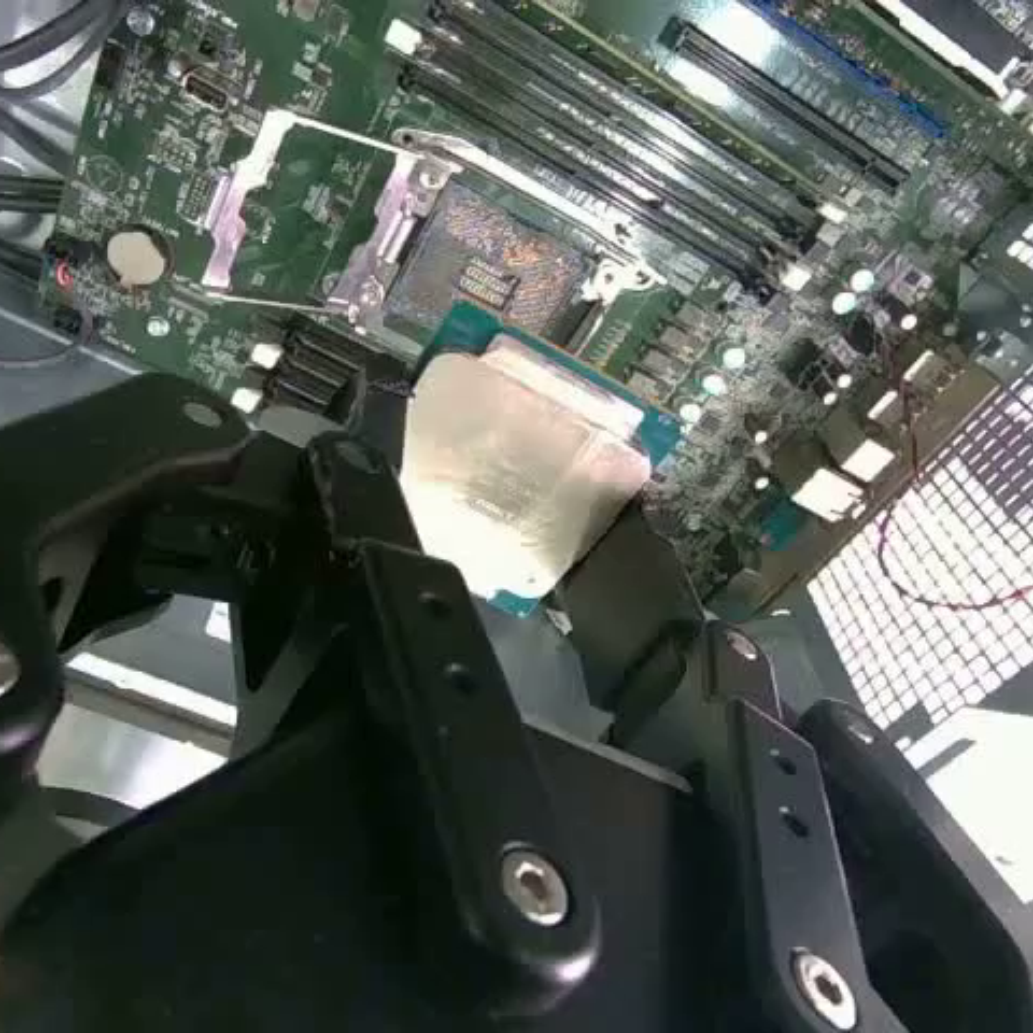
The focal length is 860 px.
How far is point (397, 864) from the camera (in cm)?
6.6
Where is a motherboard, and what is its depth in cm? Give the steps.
Location: (737, 203)
Opposite edges: (44, 296), (958, 296)
Span in the image = 958 − 44 = 914 px
Actual span ≈ 33.2 cm
Depth = focal length × actual span ÷ span in the image = 860 × 33.2 ÷ 914 = 31.2 cm
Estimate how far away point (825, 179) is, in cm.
28.1
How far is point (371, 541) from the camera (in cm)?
9.2
